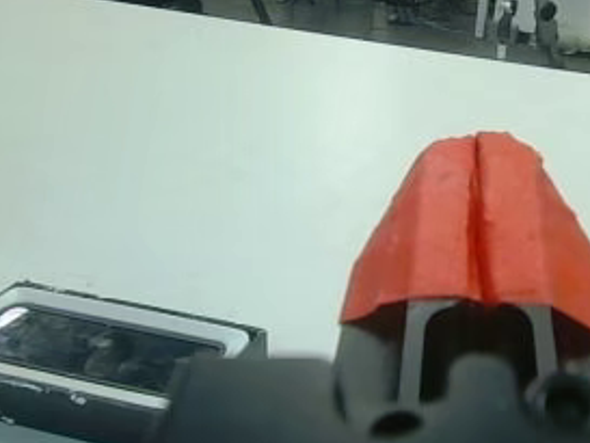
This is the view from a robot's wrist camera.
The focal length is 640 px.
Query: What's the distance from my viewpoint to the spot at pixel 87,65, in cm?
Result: approximately 62.2 centimetres
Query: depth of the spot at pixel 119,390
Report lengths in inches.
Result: approximately 9.3 inches
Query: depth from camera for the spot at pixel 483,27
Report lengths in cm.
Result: approximately 343.4 centimetres
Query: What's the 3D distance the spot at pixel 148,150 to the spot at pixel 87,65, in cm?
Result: approximately 19.9 centimetres
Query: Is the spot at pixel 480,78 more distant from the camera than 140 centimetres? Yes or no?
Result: no
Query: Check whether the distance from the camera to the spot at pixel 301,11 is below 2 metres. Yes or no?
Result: no
